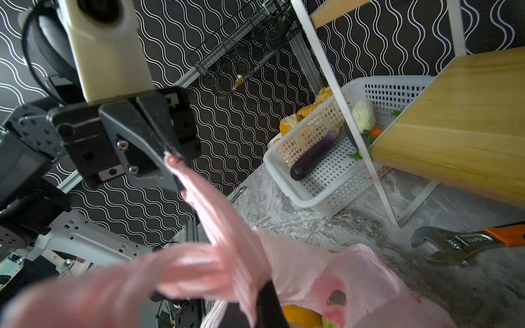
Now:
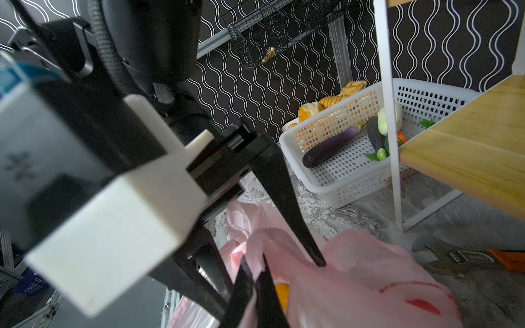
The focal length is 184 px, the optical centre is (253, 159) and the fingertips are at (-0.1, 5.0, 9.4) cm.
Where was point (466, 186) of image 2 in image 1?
[438, 174]
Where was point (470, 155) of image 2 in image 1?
[434, 143]
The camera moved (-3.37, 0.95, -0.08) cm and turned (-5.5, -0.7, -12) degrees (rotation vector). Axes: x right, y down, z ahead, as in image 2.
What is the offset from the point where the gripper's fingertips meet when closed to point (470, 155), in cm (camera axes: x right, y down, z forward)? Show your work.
Match in image 1: (434, 143)
Lens distortion: small
With the camera's turn undone = (434, 143) rotated by (5.5, 0.7, 12) degrees = (440, 164)
Disparity in x = 440 - 470 = -30 px
Pixels from centre = 440 - 253 = 187 px
Depth = (focal length * move right - pixels from centre * move ahead) / disparity = (184 * (-3.37) - 187 * (-0.08)) / (-30) = (-620.08 - (-14.96)) / (-30) = -605.12 / (-30) = 20.2 cm
Right of the camera: about 24.1 cm
Down from the camera: about -0.3 cm
From the fingertips = (right, down, depth) - fingertips = (24.1, -0.3, 20.2) - (-0.1, 5.0, 9.4) = (24.2, -5.3, 10.8) cm
Is that point where the fingertips would close? no
